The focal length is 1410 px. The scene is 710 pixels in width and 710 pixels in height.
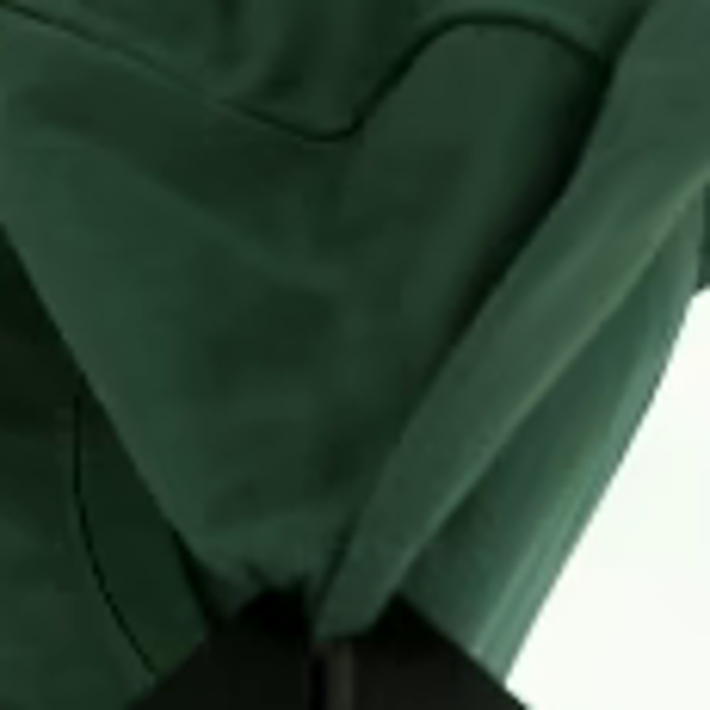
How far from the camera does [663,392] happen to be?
0.977ft

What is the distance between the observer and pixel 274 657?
0.513 feet

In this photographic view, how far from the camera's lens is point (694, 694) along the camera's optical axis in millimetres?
321

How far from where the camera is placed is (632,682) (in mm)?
324

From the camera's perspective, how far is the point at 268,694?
0.147 meters

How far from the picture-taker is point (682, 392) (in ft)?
0.974

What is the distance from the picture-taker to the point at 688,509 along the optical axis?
30.6cm

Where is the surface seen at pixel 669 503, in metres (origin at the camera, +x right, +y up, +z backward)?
(0.067, -0.032, -0.306)

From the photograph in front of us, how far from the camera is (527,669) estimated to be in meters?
0.330

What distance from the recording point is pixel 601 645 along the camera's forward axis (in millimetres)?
323
